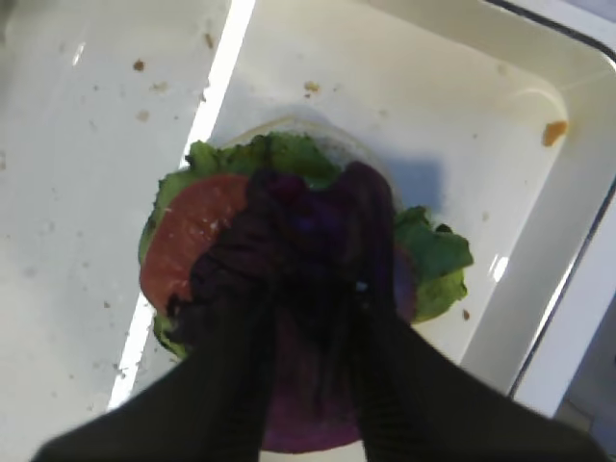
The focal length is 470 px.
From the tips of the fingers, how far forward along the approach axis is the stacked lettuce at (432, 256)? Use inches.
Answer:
1.1 inches
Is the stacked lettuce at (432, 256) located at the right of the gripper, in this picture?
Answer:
yes
